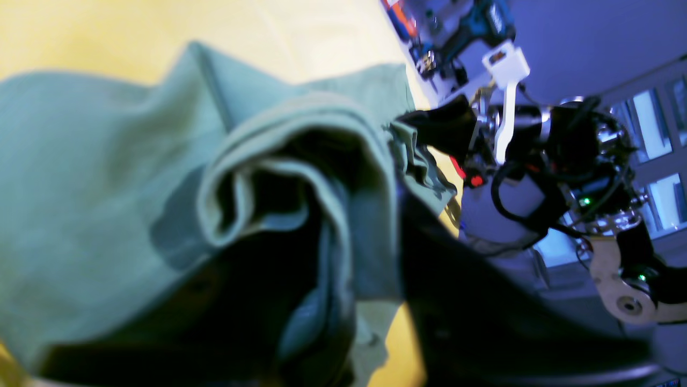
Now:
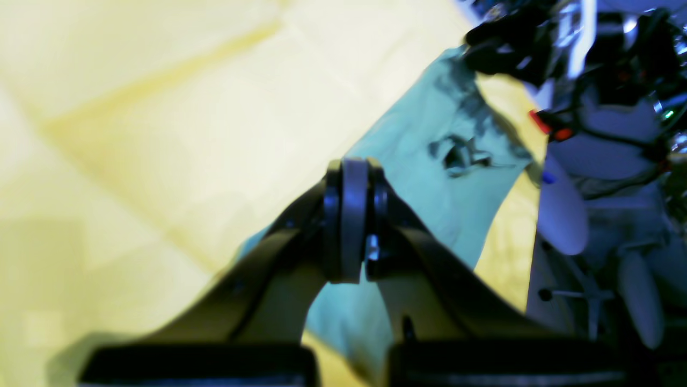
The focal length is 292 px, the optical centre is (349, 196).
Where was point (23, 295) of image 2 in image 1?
out of view
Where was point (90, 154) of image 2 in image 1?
out of view
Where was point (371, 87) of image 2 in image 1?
[303, 48]
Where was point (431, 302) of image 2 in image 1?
on the gripper
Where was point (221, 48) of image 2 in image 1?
out of view
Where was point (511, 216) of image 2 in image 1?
hidden
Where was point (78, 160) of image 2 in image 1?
out of view
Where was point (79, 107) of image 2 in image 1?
out of view
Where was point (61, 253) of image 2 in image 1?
out of view
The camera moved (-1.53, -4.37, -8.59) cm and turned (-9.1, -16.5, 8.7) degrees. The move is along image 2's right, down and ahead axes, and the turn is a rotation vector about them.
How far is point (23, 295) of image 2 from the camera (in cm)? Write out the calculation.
Match in image 1: out of view, so can't triangulate
Depth ≈ 12.0 cm
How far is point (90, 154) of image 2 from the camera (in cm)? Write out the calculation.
Match in image 1: out of view, so can't triangulate
Depth ≈ 15.3 cm
